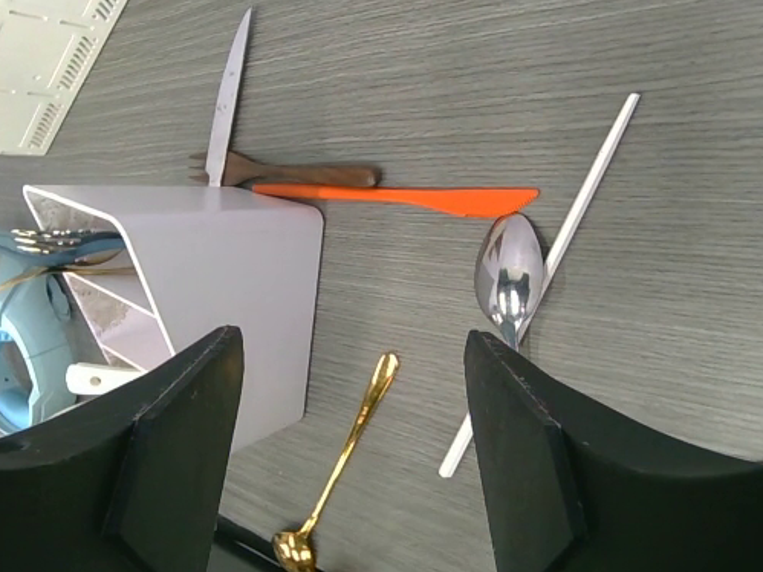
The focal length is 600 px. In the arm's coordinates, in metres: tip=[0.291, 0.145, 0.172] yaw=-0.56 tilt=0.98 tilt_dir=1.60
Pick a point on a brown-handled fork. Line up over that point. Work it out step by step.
Brown-handled fork: at (242, 167)
Going straight down, the gripper lands at: (575, 277)
Offset right in the image: about -0.217 m
Offset up in the image: about 0.054 m
Image right, in the arm's axes = (cos(yaw), sin(yaw)) = (cos(-0.56), sin(-0.56)) = (0.847, -0.531)
Image up, in the arm's axes = (-sin(yaw), cos(yaw)) = (0.531, 0.847)
Move = offset right * image right + offset up * image up = -0.217 * (0.847, -0.531) + 0.054 * (0.531, 0.847) = (-0.155, 0.161) m
New position = tip + move = (0.291, 0.145) + (-0.155, 0.161) = (0.136, 0.306) m
Length of the move = sqrt((-0.155)^2 + 0.161^2) = 0.223 m
Lined up to begin with (within 0.02 m)? 0.223 >= 0.02, so no
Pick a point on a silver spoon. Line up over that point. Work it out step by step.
Silver spoon: at (509, 273)
Going straight down, the gripper lands at: (575, 277)
Offset right in the image: about -0.027 m
Offset up in the image: about 0.001 m
Image right, in the arm's axes = (cos(yaw), sin(yaw)) = (cos(-0.56), sin(-0.56)) = (0.847, -0.531)
Image up, in the arm's axes = (-sin(yaw), cos(yaw)) = (0.531, 0.847)
Move = offset right * image right + offset up * image up = -0.027 * (0.847, -0.531) + 0.001 * (0.531, 0.847) = (-0.022, 0.015) m
New position = tip + move = (0.291, 0.145) + (-0.022, 0.015) = (0.269, 0.160) m
Length of the move = sqrt((-0.022)^2 + 0.015^2) = 0.027 m
Lined up to begin with (within 0.02 m)? 0.027 >= 0.02, so no
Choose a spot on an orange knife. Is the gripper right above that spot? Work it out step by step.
Orange knife: at (483, 201)
Going straight down, the gripper lands at: (575, 277)
Offset right in the image: about -0.045 m
Offset up in the image: about 0.034 m
Image right, in the arm's axes = (cos(yaw), sin(yaw)) = (cos(-0.56), sin(-0.56)) = (0.847, -0.531)
Image up, in the arm's axes = (-sin(yaw), cos(yaw)) = (0.531, 0.847)
Move = offset right * image right + offset up * image up = -0.045 * (0.847, -0.531) + 0.034 * (0.531, 0.847) = (-0.020, 0.053) m
New position = tip + move = (0.291, 0.145) + (-0.020, 0.053) = (0.271, 0.198) m
Length of the move = sqrt((-0.020)^2 + 0.053^2) = 0.057 m
Lined up (within 0.02 m)? 0.057 >= 0.02, so no
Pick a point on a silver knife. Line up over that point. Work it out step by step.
Silver knife: at (228, 94)
Going straight down, the gripper lands at: (575, 277)
Offset right in the image: about -0.228 m
Offset up in the image: about 0.102 m
Image right, in the arm's axes = (cos(yaw), sin(yaw)) = (cos(-0.56), sin(-0.56)) = (0.847, -0.531)
Image up, in the arm's axes = (-sin(yaw), cos(yaw)) = (0.531, 0.847)
Move = offset right * image right + offset up * image up = -0.228 * (0.847, -0.531) + 0.102 * (0.531, 0.847) = (-0.139, 0.207) m
New position = tip + move = (0.291, 0.145) + (-0.139, 0.207) = (0.152, 0.352) m
Length of the move = sqrt((-0.139)^2 + 0.207^2) = 0.249 m
Lined up to begin with (within 0.02 m)? 0.249 >= 0.02, so no
